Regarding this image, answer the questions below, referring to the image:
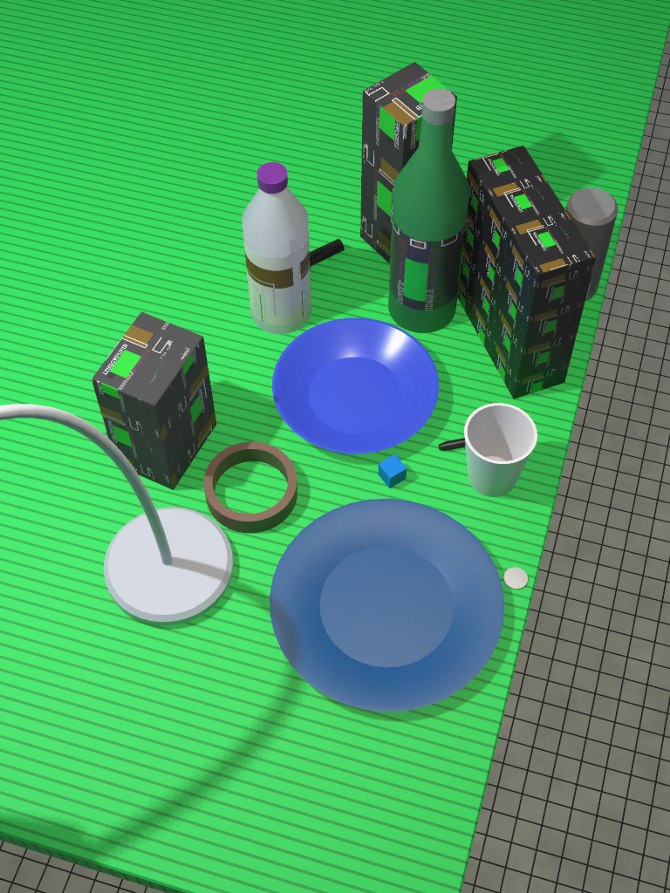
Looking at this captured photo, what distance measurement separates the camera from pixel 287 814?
1.12 metres

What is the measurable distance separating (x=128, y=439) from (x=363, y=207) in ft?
1.30

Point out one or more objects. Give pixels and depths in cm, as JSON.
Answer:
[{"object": "cube", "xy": [392, 471], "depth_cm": 129.0}, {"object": "bottle", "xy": [428, 224], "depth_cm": 126.4}]

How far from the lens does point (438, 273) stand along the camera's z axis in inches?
52.27

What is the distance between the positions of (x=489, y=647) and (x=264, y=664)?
8.32 inches

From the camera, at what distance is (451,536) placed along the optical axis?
1.26 metres

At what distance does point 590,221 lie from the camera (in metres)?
1.32

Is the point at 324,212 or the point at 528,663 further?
the point at 528,663

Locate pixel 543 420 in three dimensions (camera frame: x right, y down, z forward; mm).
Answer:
(220, -27, 1347)

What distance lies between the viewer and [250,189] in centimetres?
152.9

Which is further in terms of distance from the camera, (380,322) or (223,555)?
(380,322)

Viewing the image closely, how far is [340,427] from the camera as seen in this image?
133.9 centimetres

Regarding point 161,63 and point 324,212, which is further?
point 161,63

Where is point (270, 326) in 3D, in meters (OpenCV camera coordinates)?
(-0.071, -0.132, 1.403)

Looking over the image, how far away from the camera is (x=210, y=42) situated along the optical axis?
1.67 meters

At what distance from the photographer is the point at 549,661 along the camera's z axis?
6.430 ft

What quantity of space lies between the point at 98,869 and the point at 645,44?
1.21 m

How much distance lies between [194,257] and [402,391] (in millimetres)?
304
